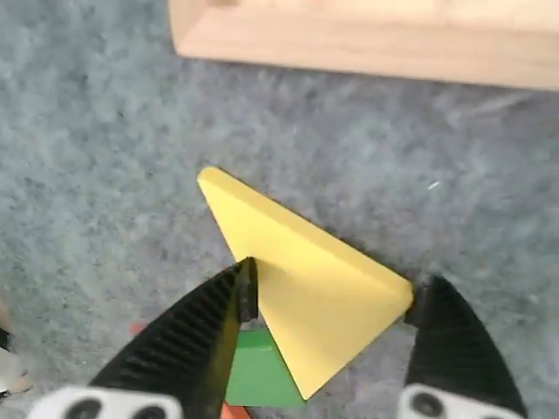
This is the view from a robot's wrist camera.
Say how far the yellow triangle @ 293,253 is from the spot at 96,322. I need it in centimeters. -> 10.9 cm.
How far from the spot at 383,106 is the spot at 47,125 (centimeters)? -> 10.0 cm.
Taking 6 cm as the threshold, is the yellow triangle @ 293,253 beyond it from the camera? Write 1 for yes and 0 for no. -> 1
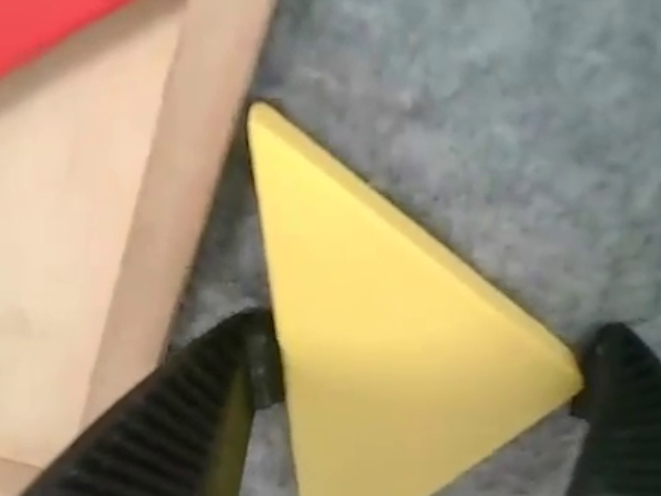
Say how far the spot at 524,486 is from the yellow triangle @ 376,353. I need it in centimeters. -> 5.4 cm.
How far from the spot at 50,268 is the spot at 190,194 (centimeters)? -> 3.3 cm.
Taking 20 cm as the threshold, is the spot at 66,221 beyond it from the camera? Write 1 for yes and 0 for no. -> 0
